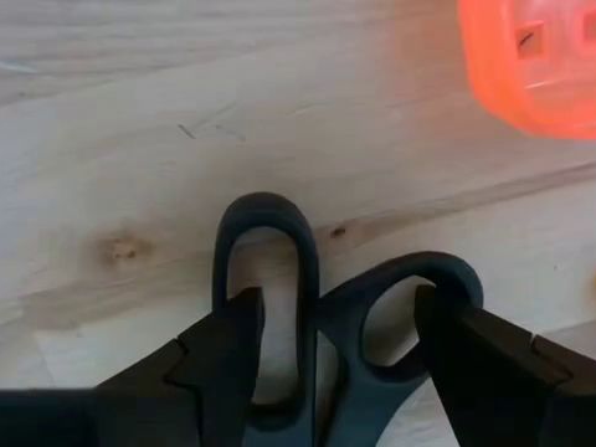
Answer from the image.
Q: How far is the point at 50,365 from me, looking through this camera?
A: 11.5 cm.
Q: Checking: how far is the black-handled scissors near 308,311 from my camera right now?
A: 10.6 cm.
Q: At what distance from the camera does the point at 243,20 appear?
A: 9.7 cm.
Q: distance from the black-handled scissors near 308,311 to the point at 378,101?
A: 5.7 cm.
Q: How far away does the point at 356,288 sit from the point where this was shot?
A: 10.2 cm.
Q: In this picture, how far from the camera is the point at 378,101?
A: 10.3 cm.
